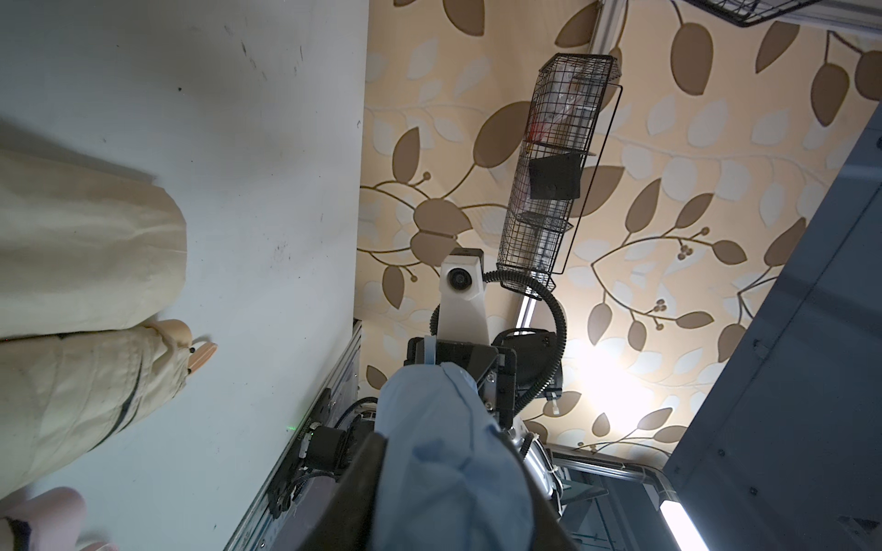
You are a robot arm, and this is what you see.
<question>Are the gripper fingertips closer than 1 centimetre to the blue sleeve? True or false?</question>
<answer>false</answer>
